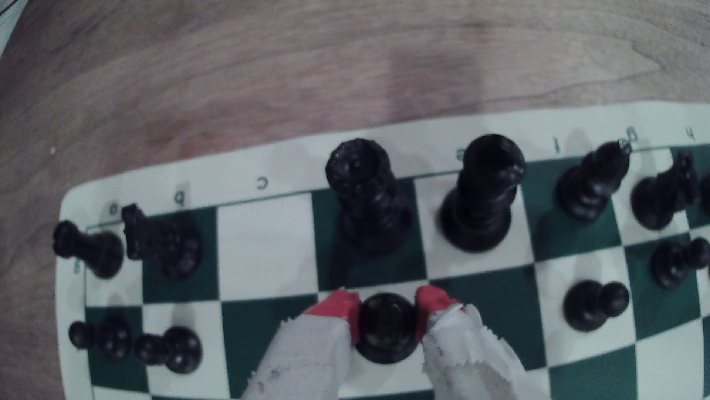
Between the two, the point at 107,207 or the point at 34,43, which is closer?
the point at 107,207

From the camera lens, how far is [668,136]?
0.16 m

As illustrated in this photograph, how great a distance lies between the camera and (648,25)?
176 millimetres

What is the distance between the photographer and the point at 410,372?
0.14m

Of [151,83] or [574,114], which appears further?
[151,83]

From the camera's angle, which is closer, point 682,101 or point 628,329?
point 628,329

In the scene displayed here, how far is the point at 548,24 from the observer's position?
18.0 centimetres

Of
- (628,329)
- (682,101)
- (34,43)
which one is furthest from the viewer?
(34,43)

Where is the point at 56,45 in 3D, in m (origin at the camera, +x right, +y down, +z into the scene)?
(-0.228, -0.118, 0.225)

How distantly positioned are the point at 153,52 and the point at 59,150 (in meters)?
0.08

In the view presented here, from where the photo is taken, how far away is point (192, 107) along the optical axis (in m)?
0.18

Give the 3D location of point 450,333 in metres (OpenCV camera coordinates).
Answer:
(0.016, 0.026, 0.091)

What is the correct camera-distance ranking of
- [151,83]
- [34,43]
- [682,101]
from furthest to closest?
[34,43], [151,83], [682,101]

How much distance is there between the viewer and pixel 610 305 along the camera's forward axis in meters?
0.11

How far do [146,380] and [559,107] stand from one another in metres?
0.20

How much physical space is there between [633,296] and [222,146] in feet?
0.56

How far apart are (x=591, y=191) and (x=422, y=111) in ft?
0.23

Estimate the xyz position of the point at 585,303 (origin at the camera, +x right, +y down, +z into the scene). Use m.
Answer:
(0.070, 0.031, 0.133)

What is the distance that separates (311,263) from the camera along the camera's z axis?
15.8 cm

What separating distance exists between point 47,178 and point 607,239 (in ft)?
0.89

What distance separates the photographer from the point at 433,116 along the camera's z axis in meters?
0.17

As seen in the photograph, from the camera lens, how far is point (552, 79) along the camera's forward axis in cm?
17.0

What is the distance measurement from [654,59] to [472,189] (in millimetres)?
139
